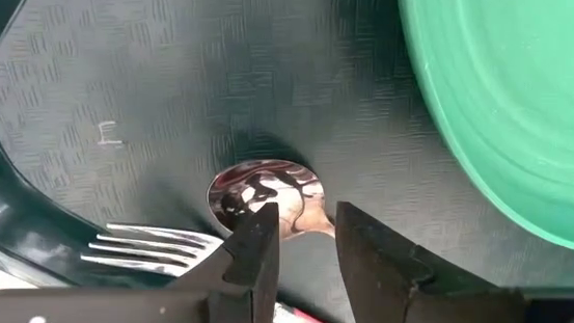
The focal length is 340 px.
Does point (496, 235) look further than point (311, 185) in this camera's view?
Yes

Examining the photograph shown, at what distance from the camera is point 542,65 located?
0.458 feet

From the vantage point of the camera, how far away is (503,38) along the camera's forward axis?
13.3cm

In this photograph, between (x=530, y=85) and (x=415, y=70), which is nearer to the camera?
(x=415, y=70)

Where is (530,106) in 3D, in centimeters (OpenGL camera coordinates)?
(10.4, 2.3, -14.5)

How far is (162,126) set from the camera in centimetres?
13.1

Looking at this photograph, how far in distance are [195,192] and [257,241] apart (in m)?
0.075

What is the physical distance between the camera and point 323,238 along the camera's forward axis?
0.530ft

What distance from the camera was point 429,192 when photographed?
0.159 m

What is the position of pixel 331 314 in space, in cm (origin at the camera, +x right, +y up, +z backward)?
(2.4, -8.2, -18.1)

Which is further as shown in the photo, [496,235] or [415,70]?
[496,235]

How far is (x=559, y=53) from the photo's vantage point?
139 millimetres

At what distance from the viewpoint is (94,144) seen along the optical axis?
0.427 feet

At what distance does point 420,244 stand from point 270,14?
130 mm

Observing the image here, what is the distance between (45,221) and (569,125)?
0.751 feet

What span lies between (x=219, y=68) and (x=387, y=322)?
10.0 centimetres

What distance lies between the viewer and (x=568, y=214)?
0.146 m

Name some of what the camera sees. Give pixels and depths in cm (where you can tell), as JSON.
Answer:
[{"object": "large round green plate", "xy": [509, 99], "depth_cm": 14.2}, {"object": "small all-silver metal spoon", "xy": [267, 198]}, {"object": "small pink-handled fork", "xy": [156, 249], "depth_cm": 14.6}]
